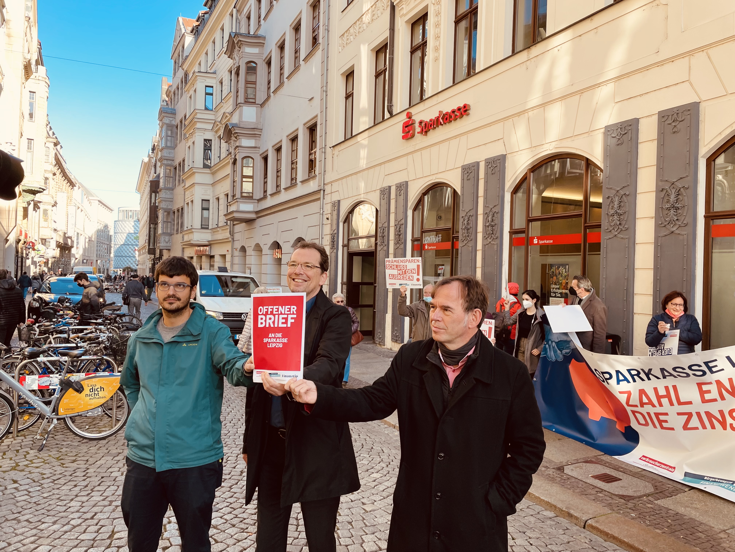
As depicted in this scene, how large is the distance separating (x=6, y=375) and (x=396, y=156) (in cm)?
999

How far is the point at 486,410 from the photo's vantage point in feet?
7.34

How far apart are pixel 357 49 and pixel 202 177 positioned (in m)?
23.8

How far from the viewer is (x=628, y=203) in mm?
7609

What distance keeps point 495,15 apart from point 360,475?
353 inches

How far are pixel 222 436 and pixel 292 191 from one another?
15756 mm

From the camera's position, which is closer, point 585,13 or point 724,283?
point 724,283

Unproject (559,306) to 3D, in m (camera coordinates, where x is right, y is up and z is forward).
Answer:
(2.27, -0.36, 6.69)

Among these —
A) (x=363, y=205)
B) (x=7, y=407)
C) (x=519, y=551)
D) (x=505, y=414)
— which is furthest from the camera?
(x=363, y=205)

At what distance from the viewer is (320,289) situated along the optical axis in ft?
10.2

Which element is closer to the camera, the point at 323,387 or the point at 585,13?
the point at 323,387

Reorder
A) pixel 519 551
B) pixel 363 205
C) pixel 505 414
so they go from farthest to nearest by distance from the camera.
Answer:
pixel 363 205, pixel 519 551, pixel 505 414

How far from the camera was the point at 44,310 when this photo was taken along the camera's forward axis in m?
12.1

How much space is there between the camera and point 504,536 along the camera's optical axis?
232 centimetres

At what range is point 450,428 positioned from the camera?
223 centimetres

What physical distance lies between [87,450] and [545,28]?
9302 mm

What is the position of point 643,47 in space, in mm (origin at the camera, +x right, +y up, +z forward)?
(3729, 3086, 7637)

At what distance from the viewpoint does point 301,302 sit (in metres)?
2.52

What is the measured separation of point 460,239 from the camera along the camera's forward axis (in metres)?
11.2

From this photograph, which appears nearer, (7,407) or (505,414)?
(505,414)

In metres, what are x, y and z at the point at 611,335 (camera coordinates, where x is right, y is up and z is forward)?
(3.29, -0.80, 7.62)

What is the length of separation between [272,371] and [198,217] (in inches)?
1460

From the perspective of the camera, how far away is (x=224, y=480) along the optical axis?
16.4ft
